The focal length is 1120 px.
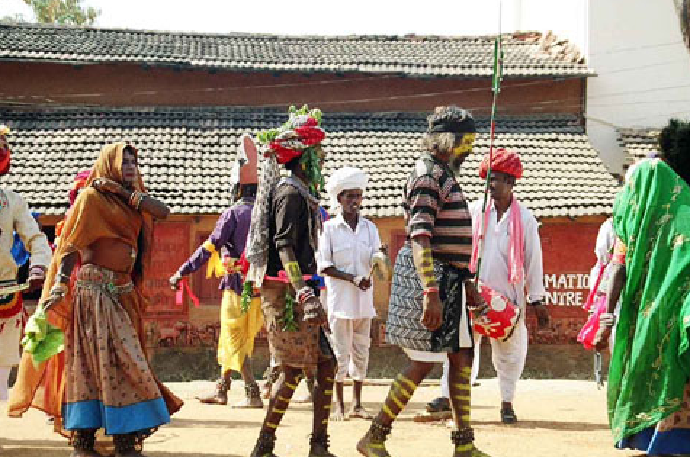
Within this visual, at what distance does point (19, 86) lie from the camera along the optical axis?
1918cm

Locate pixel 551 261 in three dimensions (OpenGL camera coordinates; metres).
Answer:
(3.00, -0.49, -16.24)

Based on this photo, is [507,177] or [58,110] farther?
[58,110]

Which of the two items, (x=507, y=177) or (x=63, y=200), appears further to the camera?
(x=63, y=200)

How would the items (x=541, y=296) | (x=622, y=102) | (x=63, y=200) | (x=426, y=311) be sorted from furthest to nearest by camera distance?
(x=622, y=102) → (x=63, y=200) → (x=541, y=296) → (x=426, y=311)

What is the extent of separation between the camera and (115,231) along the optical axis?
23.9ft

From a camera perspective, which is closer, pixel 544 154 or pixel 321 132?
pixel 321 132

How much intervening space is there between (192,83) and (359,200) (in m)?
10.3

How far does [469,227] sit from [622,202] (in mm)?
1192

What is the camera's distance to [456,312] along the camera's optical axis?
22.6 ft

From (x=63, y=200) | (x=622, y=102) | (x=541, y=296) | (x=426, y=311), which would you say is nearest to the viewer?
(x=426, y=311)

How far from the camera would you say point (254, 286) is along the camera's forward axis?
709 centimetres

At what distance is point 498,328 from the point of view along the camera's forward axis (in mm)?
9206

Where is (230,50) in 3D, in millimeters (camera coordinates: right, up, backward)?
(-2017, 3142, -19819)

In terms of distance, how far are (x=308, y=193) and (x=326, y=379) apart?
1.16 metres

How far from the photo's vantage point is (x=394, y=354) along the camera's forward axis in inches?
625

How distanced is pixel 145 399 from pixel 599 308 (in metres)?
3.85

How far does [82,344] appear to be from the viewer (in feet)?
23.6

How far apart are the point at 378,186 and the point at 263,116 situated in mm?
2796

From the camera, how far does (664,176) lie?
722 cm

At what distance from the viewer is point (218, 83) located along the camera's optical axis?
754 inches

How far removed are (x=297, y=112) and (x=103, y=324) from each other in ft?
6.21

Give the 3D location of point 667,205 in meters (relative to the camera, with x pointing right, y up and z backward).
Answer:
(2.08, 0.15, -7.21)
